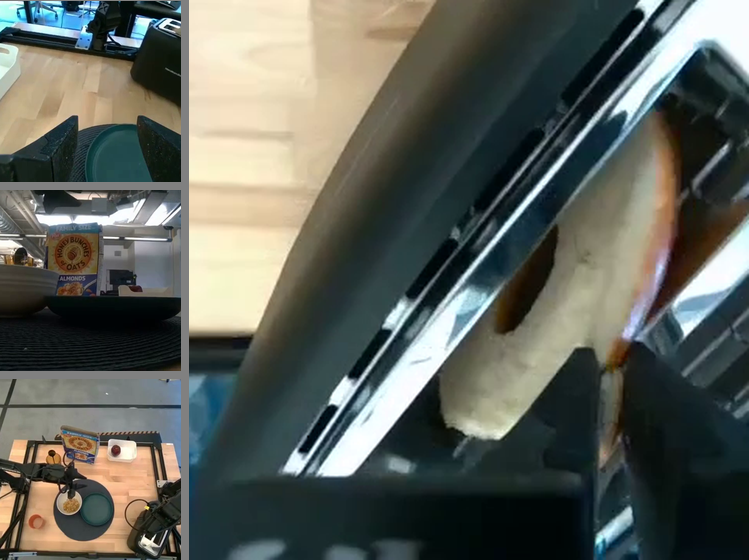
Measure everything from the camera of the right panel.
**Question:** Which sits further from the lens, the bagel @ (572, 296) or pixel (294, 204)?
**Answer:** I'd go with pixel (294, 204).

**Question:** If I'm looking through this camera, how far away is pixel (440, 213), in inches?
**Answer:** Around 4.2 inches.

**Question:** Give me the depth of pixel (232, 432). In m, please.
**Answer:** Close to 0.151 meters.

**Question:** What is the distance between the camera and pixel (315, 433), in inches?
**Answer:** Its depth is about 5.5 inches.

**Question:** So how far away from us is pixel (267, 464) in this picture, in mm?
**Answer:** Depth: 146 millimeters.

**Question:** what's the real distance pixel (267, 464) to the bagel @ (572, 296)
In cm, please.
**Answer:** Somewhere around 9.5 centimeters.

